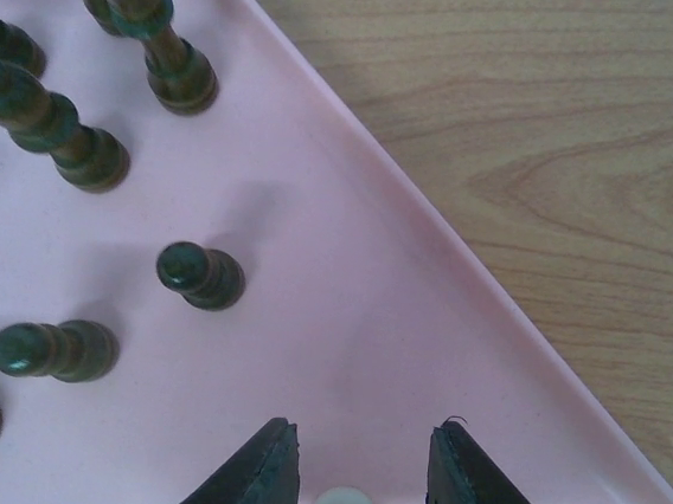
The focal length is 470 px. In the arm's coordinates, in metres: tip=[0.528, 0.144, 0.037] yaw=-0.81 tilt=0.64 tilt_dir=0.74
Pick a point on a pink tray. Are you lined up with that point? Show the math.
Pink tray: pixel (369, 331)
Going straight down, the gripper lands at: (367, 433)
Error right in the picture: about 0.001 m
Error up in the picture: about 0.025 m
Picture right, in the arm's axes = (cos(yaw), sin(yaw)) = (cos(-0.81), sin(-0.81)) = (0.689, -0.724)
Picture up, in the arm's axes = (-sin(yaw), cos(yaw)) = (0.724, 0.689)
Move = error right * picture right + error up * picture up = 0.001 * (0.689, -0.724) + 0.025 * (0.724, 0.689) = (0.019, 0.017) m
New position = tip + move = (0.528, 0.144) + (0.019, 0.017) = (0.547, 0.161) m
Length of the move = sqrt(0.019^2 + 0.017^2) = 0.025 m
Lined up (within 0.02 m)? 0.025 >= 0.02, so no
